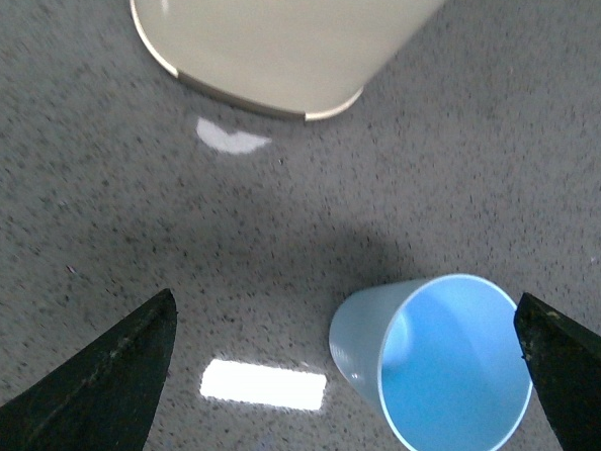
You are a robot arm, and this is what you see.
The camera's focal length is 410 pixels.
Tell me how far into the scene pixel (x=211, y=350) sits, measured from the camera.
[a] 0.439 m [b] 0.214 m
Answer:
[b] 0.214 m
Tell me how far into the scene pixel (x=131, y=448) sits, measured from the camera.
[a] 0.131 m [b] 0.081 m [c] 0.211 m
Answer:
[b] 0.081 m
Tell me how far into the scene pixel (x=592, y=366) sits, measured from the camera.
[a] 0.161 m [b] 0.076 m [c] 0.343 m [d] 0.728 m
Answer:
[b] 0.076 m
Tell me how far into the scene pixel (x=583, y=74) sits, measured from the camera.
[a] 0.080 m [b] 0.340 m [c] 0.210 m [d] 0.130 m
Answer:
[b] 0.340 m
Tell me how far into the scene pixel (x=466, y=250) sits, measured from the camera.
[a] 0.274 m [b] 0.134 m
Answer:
[a] 0.274 m
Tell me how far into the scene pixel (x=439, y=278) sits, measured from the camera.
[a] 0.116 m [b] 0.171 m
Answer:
[b] 0.171 m
